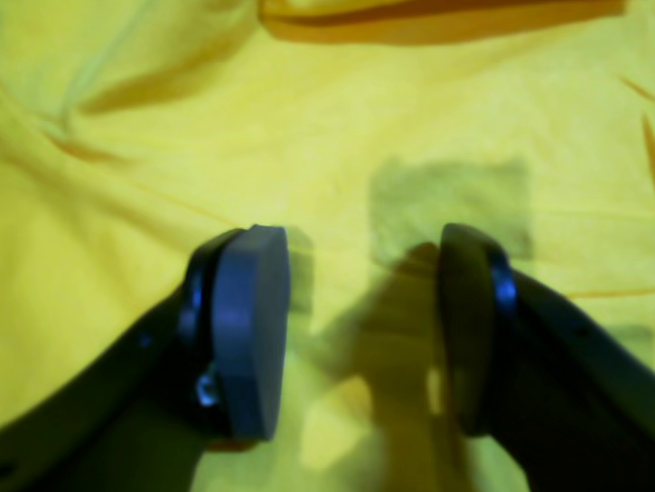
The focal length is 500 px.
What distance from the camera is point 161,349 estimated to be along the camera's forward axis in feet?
0.257

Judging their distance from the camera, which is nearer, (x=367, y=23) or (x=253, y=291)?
(x=253, y=291)

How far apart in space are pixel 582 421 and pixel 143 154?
10.7 centimetres

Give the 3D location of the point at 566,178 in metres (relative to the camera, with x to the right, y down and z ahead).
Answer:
(0.060, -0.017, 0.121)

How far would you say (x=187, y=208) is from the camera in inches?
4.69

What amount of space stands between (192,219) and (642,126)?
116 millimetres

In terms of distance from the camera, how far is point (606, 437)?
0.061 m

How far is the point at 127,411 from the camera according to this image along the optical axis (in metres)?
0.068

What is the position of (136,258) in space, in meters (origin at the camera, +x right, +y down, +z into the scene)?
(-0.044, 0.003, 0.117)

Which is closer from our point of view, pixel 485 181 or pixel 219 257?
pixel 219 257

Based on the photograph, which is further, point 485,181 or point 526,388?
point 485,181

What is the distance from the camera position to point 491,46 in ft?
0.430

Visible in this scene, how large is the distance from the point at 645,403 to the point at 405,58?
0.329 ft

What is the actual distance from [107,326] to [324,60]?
83 millimetres

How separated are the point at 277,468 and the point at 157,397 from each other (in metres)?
0.044

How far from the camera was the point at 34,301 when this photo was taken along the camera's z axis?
0.115 m

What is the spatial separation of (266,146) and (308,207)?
1.9 centimetres

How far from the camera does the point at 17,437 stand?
0.061 m

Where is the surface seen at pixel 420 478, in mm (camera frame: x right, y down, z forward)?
(21, 52, 106)

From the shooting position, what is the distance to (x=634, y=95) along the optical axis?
128 mm

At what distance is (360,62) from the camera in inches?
5.09
